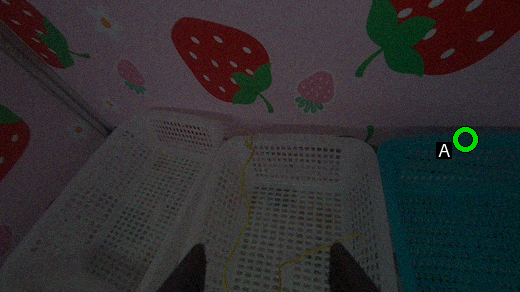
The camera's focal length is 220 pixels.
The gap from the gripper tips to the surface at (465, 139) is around 14.5 in.
